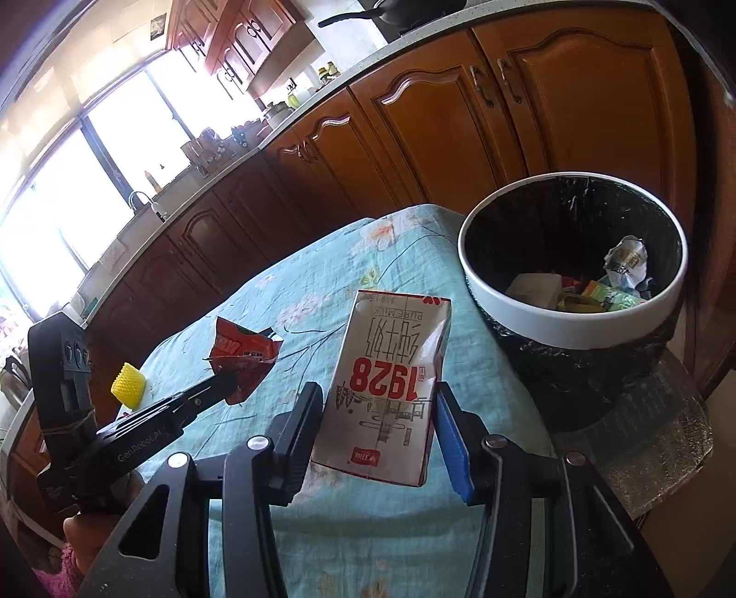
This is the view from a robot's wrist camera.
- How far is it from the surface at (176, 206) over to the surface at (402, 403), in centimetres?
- 201.0 cm
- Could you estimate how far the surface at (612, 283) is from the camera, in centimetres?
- 20.3 cm
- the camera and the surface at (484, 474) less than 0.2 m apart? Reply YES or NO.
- YES
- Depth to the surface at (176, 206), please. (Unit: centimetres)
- 143.4 cm
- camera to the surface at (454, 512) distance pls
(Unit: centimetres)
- 11.0 cm
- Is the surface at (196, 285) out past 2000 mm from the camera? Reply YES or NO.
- NO
